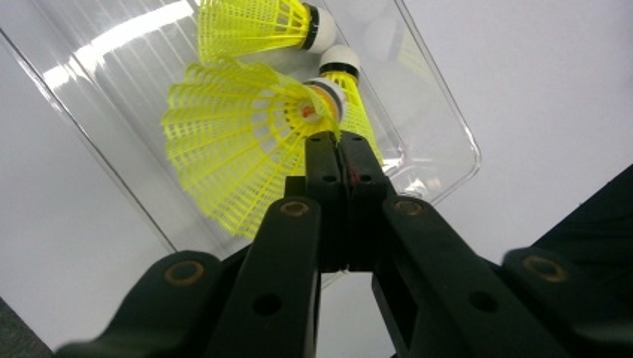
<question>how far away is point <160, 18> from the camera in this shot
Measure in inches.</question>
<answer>7.7 in.</answer>
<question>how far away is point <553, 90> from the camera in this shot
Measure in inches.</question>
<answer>10.8 in.</answer>
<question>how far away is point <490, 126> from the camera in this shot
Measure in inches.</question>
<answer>10.3 in.</answer>
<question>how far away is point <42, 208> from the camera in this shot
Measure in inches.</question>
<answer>7.4 in.</answer>
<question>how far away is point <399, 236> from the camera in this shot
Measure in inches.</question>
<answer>2.7 in.</answer>
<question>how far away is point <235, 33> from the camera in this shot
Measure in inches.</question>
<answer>6.8 in.</answer>
